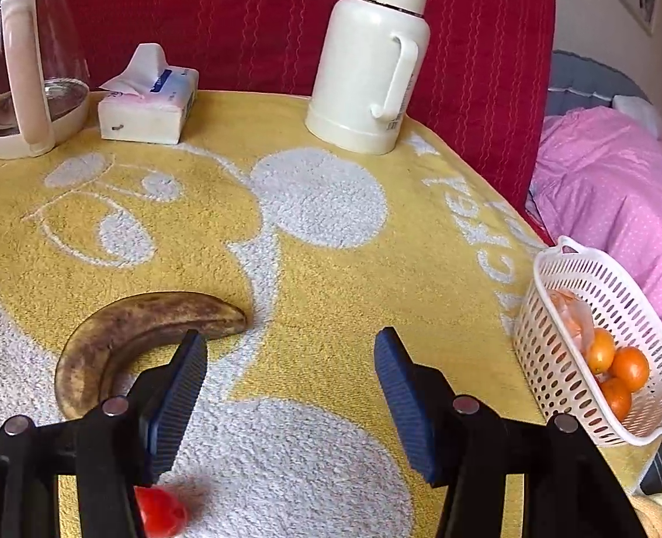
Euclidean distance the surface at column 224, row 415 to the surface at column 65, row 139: 333 millimeters
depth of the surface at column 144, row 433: 68 millimeters
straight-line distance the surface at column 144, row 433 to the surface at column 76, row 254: 201 millimeters
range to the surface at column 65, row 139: 288 millimeters
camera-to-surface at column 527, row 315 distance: 223 millimeters
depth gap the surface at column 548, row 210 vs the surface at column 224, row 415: 954 millimeters
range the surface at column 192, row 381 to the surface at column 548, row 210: 1346 millimeters
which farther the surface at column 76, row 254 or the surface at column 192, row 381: the surface at column 76, row 254
